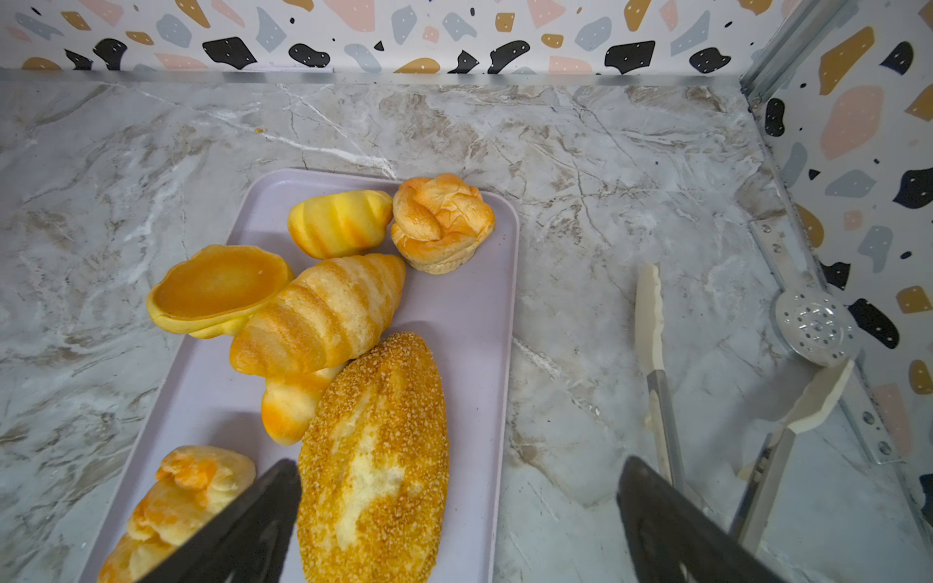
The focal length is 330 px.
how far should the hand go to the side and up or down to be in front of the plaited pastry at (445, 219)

0.3 inches left; 0.5 inches up.

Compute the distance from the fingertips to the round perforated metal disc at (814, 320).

14.1 inches.

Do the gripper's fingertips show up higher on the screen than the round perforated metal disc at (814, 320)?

No.

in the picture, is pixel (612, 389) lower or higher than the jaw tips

Higher.

